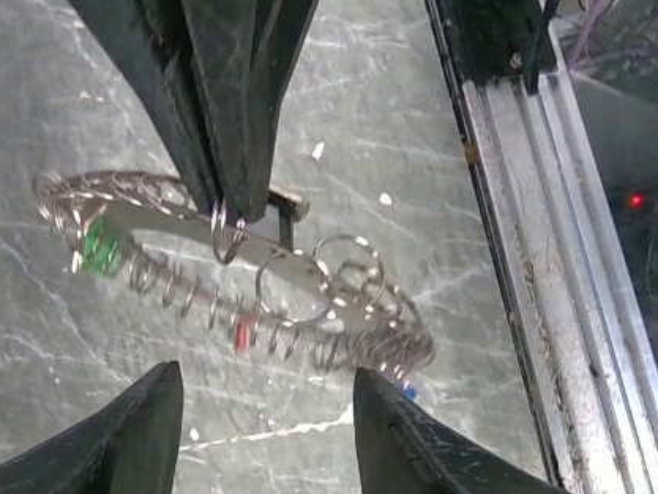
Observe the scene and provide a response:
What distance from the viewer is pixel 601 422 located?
1.522 feet

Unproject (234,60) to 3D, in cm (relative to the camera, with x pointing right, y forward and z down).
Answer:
(-1.7, 11.2, -3.3)

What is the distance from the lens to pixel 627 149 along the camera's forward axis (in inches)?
21.14

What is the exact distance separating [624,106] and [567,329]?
0.660ft

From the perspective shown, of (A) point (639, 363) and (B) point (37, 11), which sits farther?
(B) point (37, 11)

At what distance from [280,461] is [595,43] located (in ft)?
1.463

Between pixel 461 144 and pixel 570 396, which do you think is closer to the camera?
pixel 570 396

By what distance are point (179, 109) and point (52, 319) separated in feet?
1.394

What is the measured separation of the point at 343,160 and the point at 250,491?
10.99 inches

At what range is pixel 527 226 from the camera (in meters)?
0.514

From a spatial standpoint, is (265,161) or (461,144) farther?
(461,144)

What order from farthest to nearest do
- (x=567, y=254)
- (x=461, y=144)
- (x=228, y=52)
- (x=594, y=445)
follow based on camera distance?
(x=461, y=144) > (x=567, y=254) > (x=594, y=445) > (x=228, y=52)

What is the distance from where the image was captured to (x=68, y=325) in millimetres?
487

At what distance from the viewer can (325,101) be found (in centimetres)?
55.2

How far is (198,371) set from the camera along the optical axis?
1.559 feet

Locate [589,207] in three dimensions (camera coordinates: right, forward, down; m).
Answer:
(0.207, 0.518, -0.031)

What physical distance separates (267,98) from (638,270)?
1.479 ft

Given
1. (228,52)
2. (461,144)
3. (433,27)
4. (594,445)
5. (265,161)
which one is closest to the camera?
(228,52)

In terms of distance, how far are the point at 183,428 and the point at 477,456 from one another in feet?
1.334

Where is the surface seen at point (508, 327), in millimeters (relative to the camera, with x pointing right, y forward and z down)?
(139, 489, 63)

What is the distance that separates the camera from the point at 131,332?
1.593ft

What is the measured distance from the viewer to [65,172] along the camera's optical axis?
532 millimetres

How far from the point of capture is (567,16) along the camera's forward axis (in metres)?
0.579
